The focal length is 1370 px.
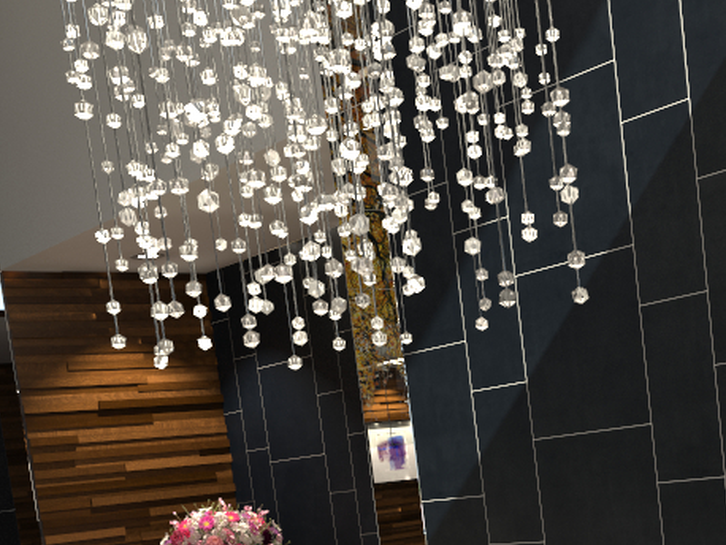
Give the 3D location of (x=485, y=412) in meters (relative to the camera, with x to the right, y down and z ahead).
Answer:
(0.43, 0.48, 4.94)

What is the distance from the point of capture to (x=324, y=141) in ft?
19.8

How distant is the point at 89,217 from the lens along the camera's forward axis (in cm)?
731

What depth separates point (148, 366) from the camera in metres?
8.61

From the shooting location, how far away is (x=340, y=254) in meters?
7.84

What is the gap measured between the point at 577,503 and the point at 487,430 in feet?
1.66

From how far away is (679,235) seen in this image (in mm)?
4244

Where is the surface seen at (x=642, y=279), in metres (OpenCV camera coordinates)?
(0.87, 0.01, 4.35)

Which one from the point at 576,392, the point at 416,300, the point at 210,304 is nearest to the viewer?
the point at 576,392

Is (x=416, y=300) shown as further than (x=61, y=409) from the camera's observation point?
No

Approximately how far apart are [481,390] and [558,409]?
0.40 meters

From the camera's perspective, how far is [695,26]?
4.22 meters

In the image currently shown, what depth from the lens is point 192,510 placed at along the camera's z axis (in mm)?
8571

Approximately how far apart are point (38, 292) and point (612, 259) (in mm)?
4673

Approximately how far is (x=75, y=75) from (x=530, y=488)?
202cm

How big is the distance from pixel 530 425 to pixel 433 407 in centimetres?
53

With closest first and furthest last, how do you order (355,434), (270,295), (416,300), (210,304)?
(416,300), (355,434), (270,295), (210,304)

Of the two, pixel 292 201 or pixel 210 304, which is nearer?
pixel 292 201

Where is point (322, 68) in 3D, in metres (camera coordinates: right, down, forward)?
(-0.10, -0.56, 4.25)

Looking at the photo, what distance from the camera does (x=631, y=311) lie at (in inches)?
173

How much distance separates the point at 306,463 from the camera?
814 centimetres

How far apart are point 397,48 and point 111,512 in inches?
157

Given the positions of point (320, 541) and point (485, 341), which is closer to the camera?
point (485, 341)
